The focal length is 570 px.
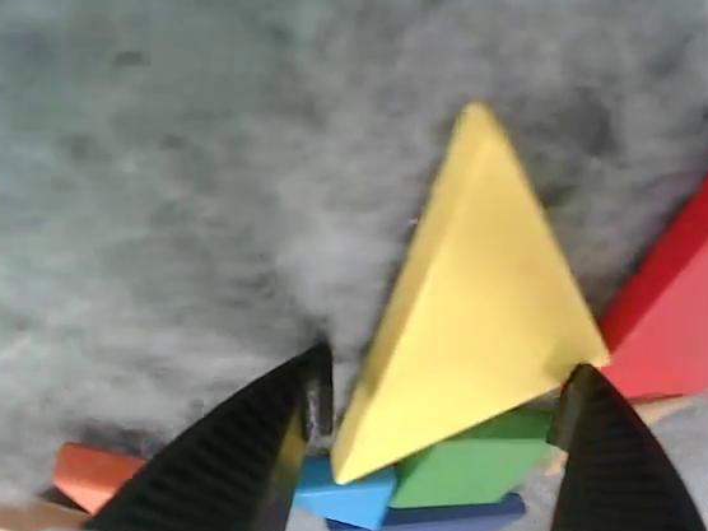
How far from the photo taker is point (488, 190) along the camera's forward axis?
85 mm

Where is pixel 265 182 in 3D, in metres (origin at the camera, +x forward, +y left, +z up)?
(0.085, 0.013, 0.012)

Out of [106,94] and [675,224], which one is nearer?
[106,94]

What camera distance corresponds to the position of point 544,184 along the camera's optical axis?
0.094m

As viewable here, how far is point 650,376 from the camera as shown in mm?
132

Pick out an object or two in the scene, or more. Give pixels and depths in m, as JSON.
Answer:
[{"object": "yellow triangle", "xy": [476, 301], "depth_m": 0.101}]

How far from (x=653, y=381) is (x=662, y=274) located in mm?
38

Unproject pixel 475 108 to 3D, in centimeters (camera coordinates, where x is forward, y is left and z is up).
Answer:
(8.1, -1.7, 2.2)

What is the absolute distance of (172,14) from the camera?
0.066 metres

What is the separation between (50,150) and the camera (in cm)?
7.5

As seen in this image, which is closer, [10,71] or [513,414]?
[10,71]

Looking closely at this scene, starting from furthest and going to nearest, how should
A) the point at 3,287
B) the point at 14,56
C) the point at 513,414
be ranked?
1. the point at 513,414
2. the point at 3,287
3. the point at 14,56

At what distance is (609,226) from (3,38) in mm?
96

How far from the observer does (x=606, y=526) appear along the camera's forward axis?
81 millimetres

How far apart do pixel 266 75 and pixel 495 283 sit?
5.2 centimetres

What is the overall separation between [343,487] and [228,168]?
9.0 centimetres

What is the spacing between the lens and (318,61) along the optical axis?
73mm

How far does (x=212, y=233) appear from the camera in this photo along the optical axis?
0.293ft
